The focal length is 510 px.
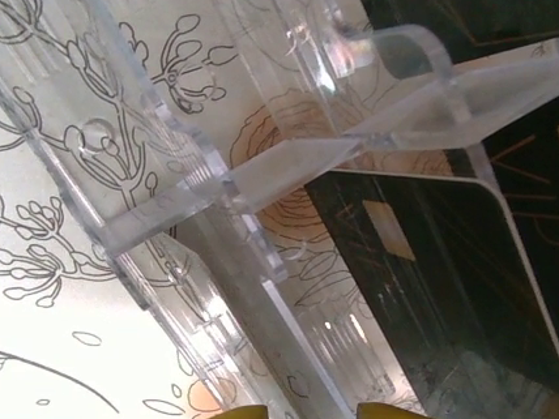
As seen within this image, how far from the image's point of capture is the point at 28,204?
0.382ft

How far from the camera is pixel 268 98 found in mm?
123

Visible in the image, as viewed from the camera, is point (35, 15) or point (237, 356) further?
point (237, 356)

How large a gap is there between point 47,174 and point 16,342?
0.041m

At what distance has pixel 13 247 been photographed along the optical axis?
118 mm

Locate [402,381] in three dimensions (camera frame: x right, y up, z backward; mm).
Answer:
(37, -52, -149)

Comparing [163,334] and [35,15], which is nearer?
[35,15]

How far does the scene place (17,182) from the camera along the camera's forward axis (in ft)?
0.377

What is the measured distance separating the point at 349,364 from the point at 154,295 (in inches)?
2.29

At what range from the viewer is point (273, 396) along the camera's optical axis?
0.460 ft

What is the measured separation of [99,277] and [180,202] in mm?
26

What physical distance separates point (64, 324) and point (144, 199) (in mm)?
36

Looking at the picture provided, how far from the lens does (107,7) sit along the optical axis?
11.2 cm

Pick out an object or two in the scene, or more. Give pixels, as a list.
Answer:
- clear rack (200, 169)

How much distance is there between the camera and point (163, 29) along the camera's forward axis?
0.378 feet

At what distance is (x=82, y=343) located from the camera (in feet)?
0.412

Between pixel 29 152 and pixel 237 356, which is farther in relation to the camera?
pixel 237 356

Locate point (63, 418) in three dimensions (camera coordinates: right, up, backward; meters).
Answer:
(-0.054, -0.053, -0.128)
